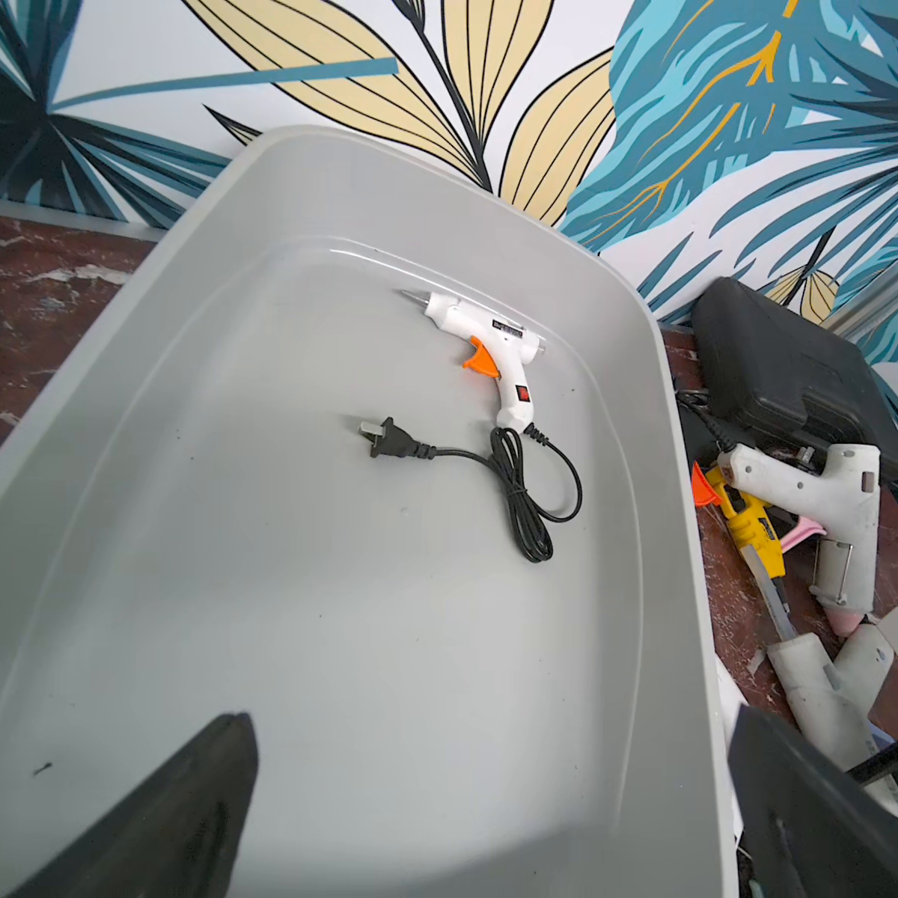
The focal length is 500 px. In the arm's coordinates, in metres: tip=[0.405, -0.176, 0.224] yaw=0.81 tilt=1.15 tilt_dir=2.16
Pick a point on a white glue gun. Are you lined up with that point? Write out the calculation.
White glue gun: pixel (506, 344)
Spot straight below the gripper: (311, 798)
Error right in the image ~ 0.092 m
Error up in the image ~ 0.302 m
Image right, in the arm's axes = (cos(yaw), sin(yaw)) = (cos(0.81), sin(0.81)) = (0.689, 0.724)
Image up, in the arm's axes = (-sin(yaw), cos(yaw)) = (-0.724, 0.689)
Move = error right * image right + error up * image up = 0.092 * (0.689, 0.724) + 0.302 * (-0.724, 0.689) = (-0.155, 0.275) m
Goal = tip + move = (0.405, -0.176) + (-0.155, 0.275) = (0.250, 0.099) m
Distance to move = sqrt((-0.155)**2 + 0.275**2) = 0.316 m
Lined up (within 0.02 m)? 0.316 >= 0.02, so no
